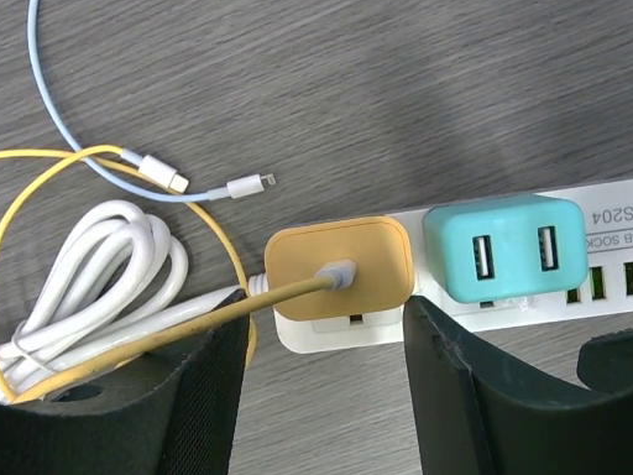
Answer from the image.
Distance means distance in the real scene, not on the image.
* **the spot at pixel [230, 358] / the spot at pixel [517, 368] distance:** 6.6 cm
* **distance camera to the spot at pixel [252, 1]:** 20.8 cm
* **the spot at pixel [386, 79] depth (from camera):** 20.4 cm
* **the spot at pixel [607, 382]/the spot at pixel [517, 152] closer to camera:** The spot at pixel [607, 382]
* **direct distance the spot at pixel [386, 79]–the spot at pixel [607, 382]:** 14.1 cm
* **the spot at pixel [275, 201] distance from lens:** 21.4 cm
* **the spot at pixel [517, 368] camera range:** 8.8 cm
